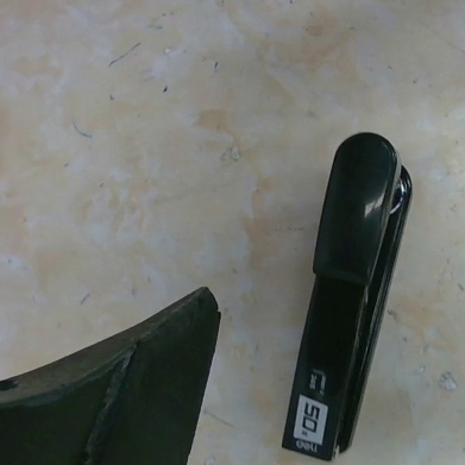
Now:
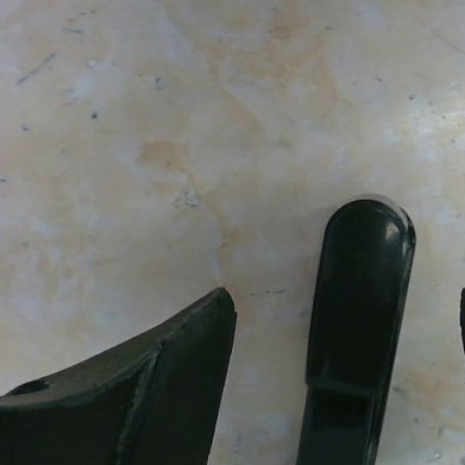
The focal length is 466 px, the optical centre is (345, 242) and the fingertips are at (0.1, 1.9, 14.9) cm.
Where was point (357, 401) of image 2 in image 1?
[352, 287]
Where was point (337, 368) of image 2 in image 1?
[336, 258]
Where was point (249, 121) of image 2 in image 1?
[284, 97]
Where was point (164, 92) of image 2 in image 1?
[221, 73]
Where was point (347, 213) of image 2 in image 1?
[352, 140]
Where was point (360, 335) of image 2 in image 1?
[357, 232]
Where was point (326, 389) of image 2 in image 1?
[327, 276]
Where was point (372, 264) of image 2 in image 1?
[368, 176]
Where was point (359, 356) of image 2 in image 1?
[355, 248]
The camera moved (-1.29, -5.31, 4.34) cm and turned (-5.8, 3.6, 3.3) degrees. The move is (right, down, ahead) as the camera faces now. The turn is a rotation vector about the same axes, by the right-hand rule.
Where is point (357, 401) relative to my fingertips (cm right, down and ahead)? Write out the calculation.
Match in image 1: (352, 287)
Lens distortion: small
Corrected for the turn = (352, 287) rotated by (5.8, -3.6, -3.3) degrees = (324, 240)
Disparity in y = 240 - 401 = -161 px
Pixels from centre = 240 - 242 = -2 px
Depth = (focal length * move down - pixels from centre * move ahead) / disparity = (466 * (-5.31) - (-2) * 4.34) / (-161) = (-2474.46 - (-8.68)) / (-161) = -2465.78 / (-161) = 15.3 cm
Right of the camera = (x - centre x) * depth / focal length = (357 - 345) * 15.3 / 466 = 0.4 cm
Down from the camera = (y - centre y) * depth / focal length = (401 - 242) * 15.3 / 466 = 5.2 cm
Offset = (right, down, depth) - fingertips = (0.4, 5.2, 15.3) - (0.1, 1.9, 14.9) = (0.3, 3.3, 0.4) cm
Between the fingers? no
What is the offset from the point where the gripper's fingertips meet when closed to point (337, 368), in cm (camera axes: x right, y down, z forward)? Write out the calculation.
Match in image 1: (336, 258)
Lens distortion: small
Corrected for the turn = (336, 258) rotated by (5.8, -3.6, -3.3) degrees = (306, 212)
Disparity in y = 212 - 368 = -156 px
Pixels from centre = 212 - 242 = -30 px
Depth = (focal length * move down - pixels from centre * move ahead) / disparity = (466 * (-5.31) - (-30) * 4.34) / (-156) = (-2474.46 - (-130.2)) / (-156) = -2344.26 / (-156) = 15.0 cm
Right of the camera = (x - centre x) * depth / focal length = (337 - 345) * 15.0 / 466 = -0.3 cm
Down from the camera = (y - centre y) * depth / focal length = (368 - 242) * 15.0 / 466 = 4.1 cm
Offset = (right, down, depth) - fingertips = (-0.3, 4.1, 15.0) - (0.1, 1.9, 14.9) = (-0.4, 2.2, 0.1) cm
Between the fingers? maybe
